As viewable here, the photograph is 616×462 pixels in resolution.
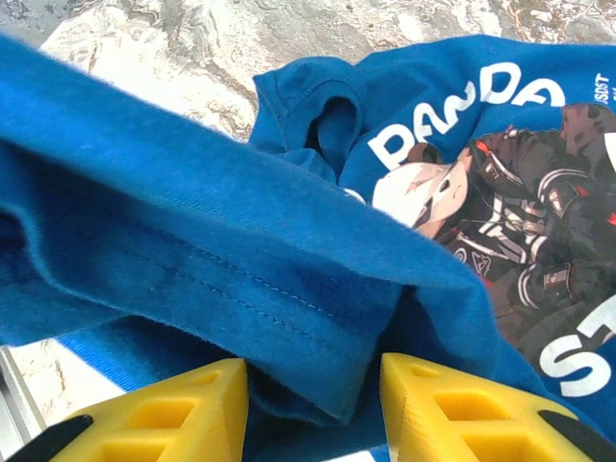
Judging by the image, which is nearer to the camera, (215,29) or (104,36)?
(215,29)

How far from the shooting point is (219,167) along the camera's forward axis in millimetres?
58

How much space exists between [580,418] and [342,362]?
0.17 meters

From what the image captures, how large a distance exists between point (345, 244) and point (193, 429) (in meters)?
0.04

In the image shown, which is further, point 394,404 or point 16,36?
point 16,36

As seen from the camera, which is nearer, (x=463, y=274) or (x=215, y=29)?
(x=463, y=274)

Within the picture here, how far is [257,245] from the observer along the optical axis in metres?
0.08

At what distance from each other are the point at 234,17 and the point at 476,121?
284mm

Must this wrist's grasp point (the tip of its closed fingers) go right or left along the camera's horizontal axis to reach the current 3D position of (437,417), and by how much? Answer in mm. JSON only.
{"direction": "right", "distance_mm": 20}

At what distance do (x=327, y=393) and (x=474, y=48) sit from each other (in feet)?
0.86

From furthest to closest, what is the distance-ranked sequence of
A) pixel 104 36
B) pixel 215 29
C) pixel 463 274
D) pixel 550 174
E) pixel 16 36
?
1. pixel 16 36
2. pixel 104 36
3. pixel 215 29
4. pixel 550 174
5. pixel 463 274

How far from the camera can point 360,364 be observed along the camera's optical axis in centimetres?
8.8

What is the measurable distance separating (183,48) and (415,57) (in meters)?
0.26

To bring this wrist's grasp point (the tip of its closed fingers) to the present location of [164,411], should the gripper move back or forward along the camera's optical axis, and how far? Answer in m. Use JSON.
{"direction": "back", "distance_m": 0.021}

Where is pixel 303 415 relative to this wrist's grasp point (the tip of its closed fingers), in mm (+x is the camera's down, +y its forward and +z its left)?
(11, 1, 2)

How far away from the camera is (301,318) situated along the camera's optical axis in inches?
3.31

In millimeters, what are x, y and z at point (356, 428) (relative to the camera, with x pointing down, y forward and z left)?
(52, 98, -12)

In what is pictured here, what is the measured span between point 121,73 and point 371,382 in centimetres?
45.1

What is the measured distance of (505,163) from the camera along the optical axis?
8.74 inches

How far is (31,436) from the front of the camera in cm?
30.6

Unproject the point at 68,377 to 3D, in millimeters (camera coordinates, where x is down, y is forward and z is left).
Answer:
(123, 312, 202)

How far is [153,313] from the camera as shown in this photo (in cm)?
7.9

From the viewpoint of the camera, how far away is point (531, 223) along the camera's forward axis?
0.21 m

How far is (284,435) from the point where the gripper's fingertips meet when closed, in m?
0.03

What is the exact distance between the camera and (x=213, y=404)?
68mm

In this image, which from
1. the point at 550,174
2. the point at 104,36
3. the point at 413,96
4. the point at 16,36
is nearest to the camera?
the point at 550,174

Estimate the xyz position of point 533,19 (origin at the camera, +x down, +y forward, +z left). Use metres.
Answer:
(-0.159, 0.279, -0.168)
